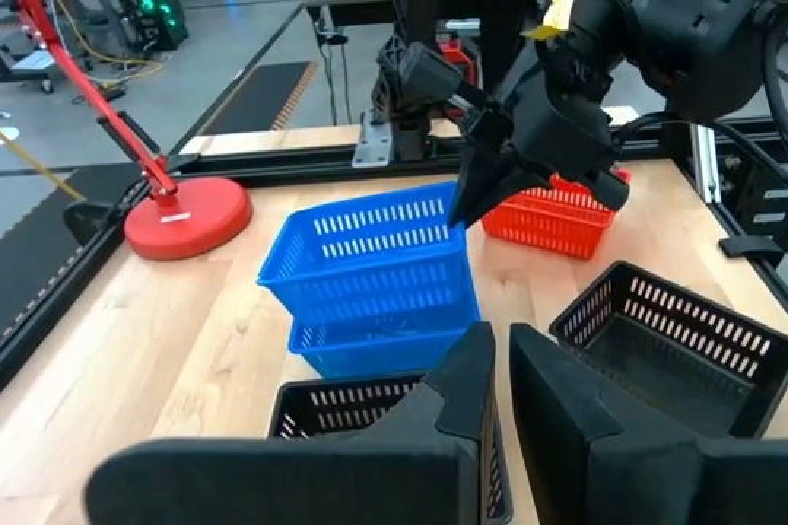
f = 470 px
Question: which direction should the robot hand go, and how much, to face the black basket located at x=690, y=356 straight on
Answer: Slide 18.7 cm to the right and 15.4 cm down.

Question: For the top blue basket located at x=336, y=270, what's the left/right correction for the gripper?
Answer: Should be 10.1 cm to the left.

Question: Is the red basket located at x=553, y=219 within a radius of 20 cm around the gripper fingertips?
Answer: no

